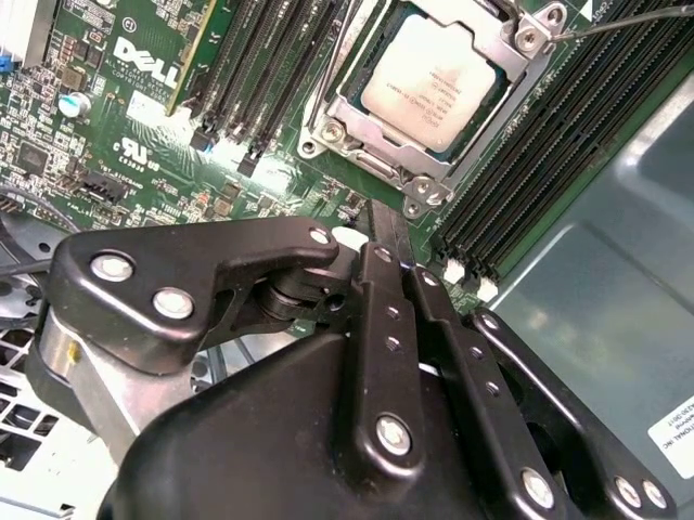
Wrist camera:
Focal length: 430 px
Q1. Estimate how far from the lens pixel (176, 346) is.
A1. around 6.6 cm

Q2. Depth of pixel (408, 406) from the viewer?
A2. around 6.9 cm

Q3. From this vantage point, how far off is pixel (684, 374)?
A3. around 12.7 cm

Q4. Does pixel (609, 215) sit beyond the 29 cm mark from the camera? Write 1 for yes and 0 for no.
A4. 0

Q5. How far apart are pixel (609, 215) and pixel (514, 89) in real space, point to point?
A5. around 6.7 cm

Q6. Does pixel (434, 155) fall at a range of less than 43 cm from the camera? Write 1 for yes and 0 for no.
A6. 1

